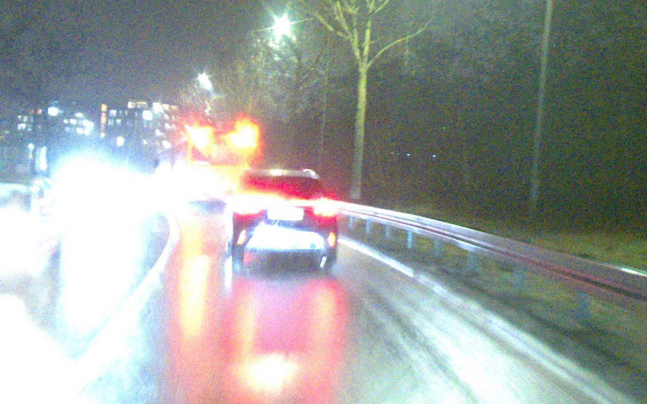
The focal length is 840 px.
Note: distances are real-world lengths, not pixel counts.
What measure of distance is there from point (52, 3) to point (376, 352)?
62.3 feet

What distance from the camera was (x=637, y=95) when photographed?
118 feet

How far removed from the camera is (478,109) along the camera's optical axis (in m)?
47.3

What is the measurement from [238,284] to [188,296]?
4.75ft

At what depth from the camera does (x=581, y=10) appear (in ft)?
112

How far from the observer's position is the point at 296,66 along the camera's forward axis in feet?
122

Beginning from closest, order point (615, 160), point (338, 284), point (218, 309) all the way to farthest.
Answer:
point (218, 309) → point (338, 284) → point (615, 160)

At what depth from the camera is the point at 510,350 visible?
24.7ft

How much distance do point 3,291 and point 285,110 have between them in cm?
2653

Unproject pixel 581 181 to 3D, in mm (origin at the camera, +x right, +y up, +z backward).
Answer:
(9693, 754, -31503)

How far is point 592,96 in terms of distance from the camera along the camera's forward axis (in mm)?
32835

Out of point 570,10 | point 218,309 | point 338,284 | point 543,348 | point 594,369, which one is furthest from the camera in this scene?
point 570,10

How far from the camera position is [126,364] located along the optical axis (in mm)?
6713

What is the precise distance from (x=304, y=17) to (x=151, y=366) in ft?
61.2

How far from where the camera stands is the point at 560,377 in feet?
21.4

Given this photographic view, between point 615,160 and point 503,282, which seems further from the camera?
point 615,160

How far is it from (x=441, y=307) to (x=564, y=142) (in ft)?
74.0

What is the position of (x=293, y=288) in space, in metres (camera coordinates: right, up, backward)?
(-0.44, -1.21, -12.31)

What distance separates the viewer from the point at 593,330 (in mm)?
7950

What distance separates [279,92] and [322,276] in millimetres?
24762

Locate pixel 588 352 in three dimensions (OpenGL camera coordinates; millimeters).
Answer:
(2192, -1194, -6995)

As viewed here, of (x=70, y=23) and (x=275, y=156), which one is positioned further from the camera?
(x=70, y=23)

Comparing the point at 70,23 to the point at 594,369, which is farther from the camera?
the point at 70,23
